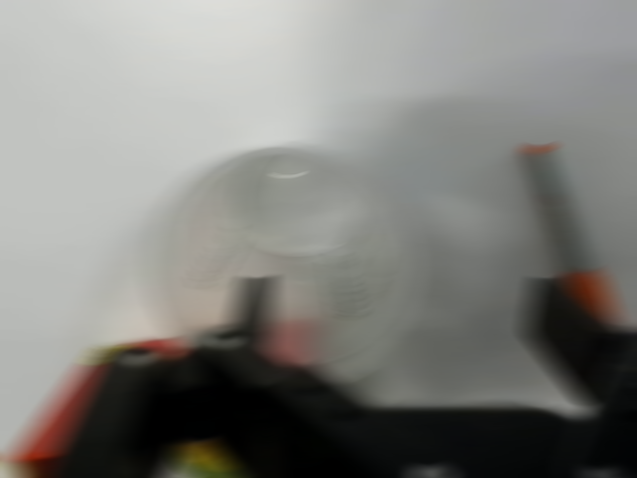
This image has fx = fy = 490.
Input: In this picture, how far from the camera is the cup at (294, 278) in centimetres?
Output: 28.6cm
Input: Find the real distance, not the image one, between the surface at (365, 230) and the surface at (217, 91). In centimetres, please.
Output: 11.1cm
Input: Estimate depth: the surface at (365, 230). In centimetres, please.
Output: 27.8cm
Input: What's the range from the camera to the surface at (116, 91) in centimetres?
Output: 26.1cm
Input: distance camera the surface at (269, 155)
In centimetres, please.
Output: 26.7cm
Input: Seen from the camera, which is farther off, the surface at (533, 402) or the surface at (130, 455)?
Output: The surface at (533, 402)
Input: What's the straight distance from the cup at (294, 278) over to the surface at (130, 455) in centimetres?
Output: 20.6cm
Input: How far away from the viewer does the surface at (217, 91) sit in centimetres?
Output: 26.0cm
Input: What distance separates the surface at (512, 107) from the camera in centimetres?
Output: 26.1cm
